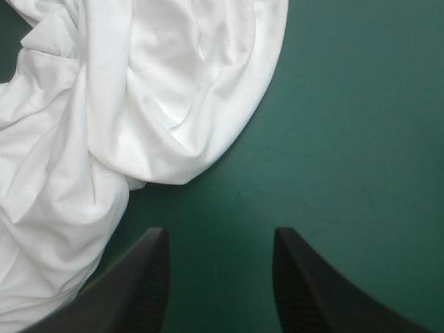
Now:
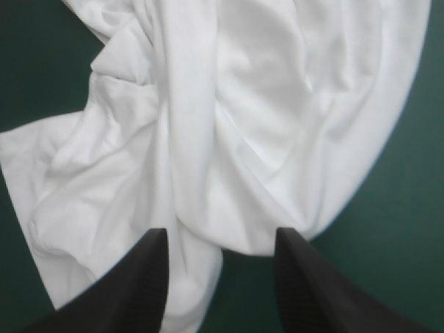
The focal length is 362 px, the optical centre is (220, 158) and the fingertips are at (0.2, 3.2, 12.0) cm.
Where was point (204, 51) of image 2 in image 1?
[120, 26]
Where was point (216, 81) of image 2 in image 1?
[129, 53]
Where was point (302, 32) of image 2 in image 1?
[196, 18]
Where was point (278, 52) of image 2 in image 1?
[178, 31]
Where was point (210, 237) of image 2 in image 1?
[117, 165]
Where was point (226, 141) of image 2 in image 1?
[135, 94]
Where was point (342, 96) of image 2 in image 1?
[226, 67]
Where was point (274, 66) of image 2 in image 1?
[175, 42]
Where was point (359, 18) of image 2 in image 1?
[238, 13]
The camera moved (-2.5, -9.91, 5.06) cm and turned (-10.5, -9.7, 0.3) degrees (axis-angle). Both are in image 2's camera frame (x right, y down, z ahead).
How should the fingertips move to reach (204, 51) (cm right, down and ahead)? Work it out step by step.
Match in image 1: (120, 26)
Lens distortion: small
Without the rotation = (120, 26) rotated by (10.5, 9.7, -0.3) degrees = (177, -49)
Shift in y = -49 - 51 = -100 px
Pixels from centre = -49 - 158 = -207 px
Depth = (focal length × move down - pixels from centre × move ahead) / shift = (362 × (-9.91) - (-207) × 5.06) / (-100) = (-3587.42 - (-1047.42)) / (-100) = -2540 / (-100) = 25.4 cm
Right of the camera = (x - centre x) × depth / focal length = (204 - 220) × 25.4 / 362 = -1.1 cm
Down from the camera = (y - centre y) × depth / focal length = (51 - 158) × 25.4 / 362 = -7.5 cm
Offset = (right, down, depth) - fingertips = (-1.1, -7.5, 25.4) - (0.2, 3.2, 12.0) = (-1.3, -10.7, 13.4) cm
Would the fingertips close on that exact spot? no
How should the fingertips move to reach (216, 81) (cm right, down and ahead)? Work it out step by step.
Match in image 1: (129, 53)
Lens distortion: small
Without the rotation = (129, 53) rotated by (10.5, 9.7, -0.3) degrees = (187, -19)
Shift in y = -19 - 81 = -100 px
Pixels from centre = -19 - 158 = -177 px
Depth = (focal length × move down - pixels from centre × move ahead) / shift = (362 × (-9.91) - (-177) × 5.06) / (-100) = (-3587.42 - (-895.62)) / (-100) = -2691.8 / (-100) = 26.9 cm
Right of the camera = (x - centre x) × depth / focal length = (216 - 220) × 26.9 / 362 = -0.3 cm
Down from the camera = (y - centre y) × depth / focal length = (81 - 158) × 26.9 / 362 = -5.7 cm
Offset = (right, down, depth) - fingertips = (-0.3, -5.7, 26.9) - (0.2, 3.2, 12.0) = (-0.5, -8.9, 14.9) cm
Would the fingertips close on that exact spot? no
